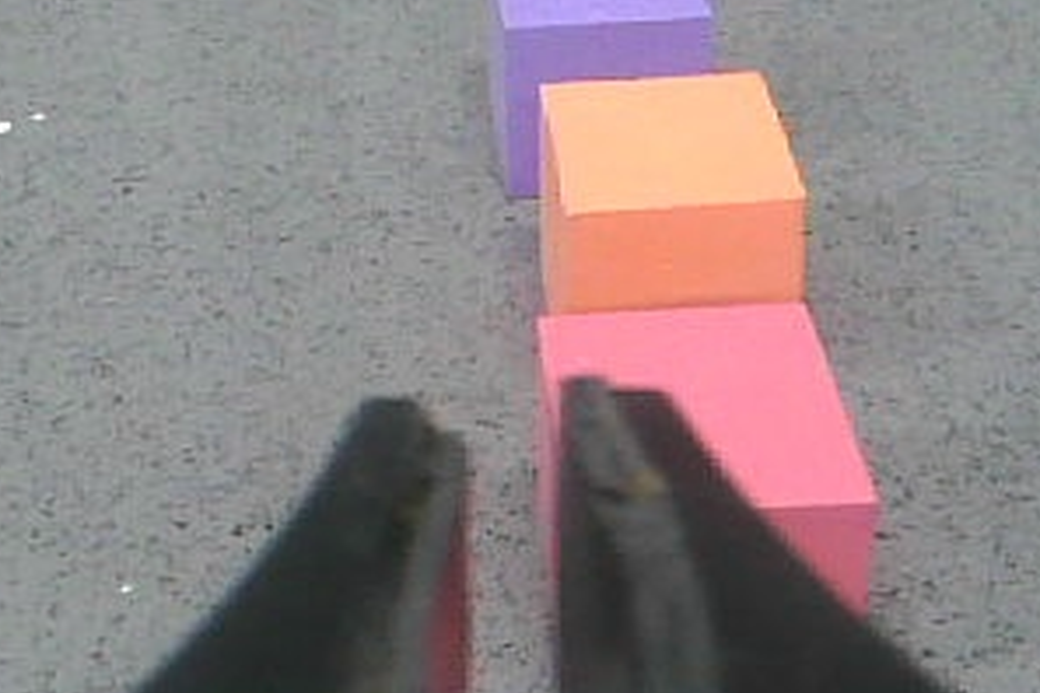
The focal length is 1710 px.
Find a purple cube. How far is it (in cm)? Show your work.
Position in the image: (593, 5)
Endpoints: (493, 67), (713, 53)
Span in pixels = √((713 - 493)² + (67 - 53)²) = 220 px
Physical span ≈ 6.4 cm
Distance from the camera = focal length × physical span / span in pixels = 1710 × 6.4 / 220 = 49.7 cm
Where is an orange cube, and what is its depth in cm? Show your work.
Position in the image: (670, 173)
Endpoints: (545, 199), (804, 184)
Span in pixels = √((804 - 545)² + (199 - 184)²) = 259 px
Physical span ≈ 6.3 cm
Distance from the camera = focal length × physical span / span in pixels = 1710 × 6.3 / 259 = 41.6 cm
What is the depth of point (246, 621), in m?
0.086
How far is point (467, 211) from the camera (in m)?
0.515
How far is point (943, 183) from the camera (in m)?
0.523
